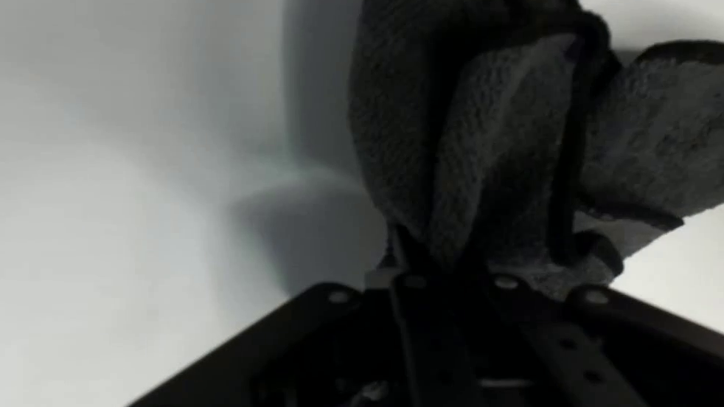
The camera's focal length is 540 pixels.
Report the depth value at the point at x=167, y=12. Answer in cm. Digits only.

17.6

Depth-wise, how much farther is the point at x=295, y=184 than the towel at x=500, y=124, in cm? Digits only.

4.7

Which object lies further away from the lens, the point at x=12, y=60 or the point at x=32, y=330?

point at x=32, y=330

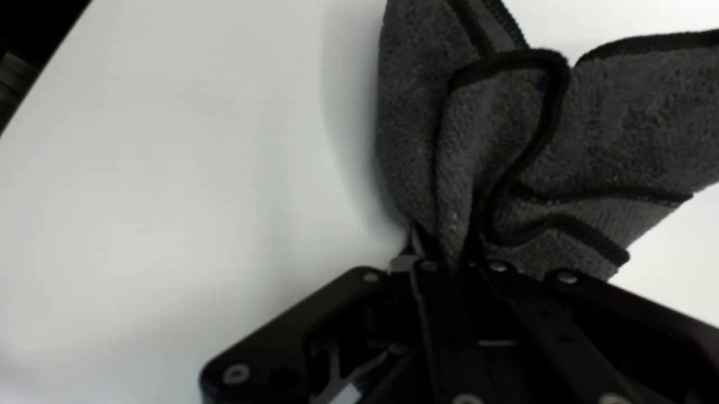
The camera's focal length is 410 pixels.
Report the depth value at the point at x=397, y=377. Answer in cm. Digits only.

8.6

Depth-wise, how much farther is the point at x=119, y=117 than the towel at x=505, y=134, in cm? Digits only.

5.2

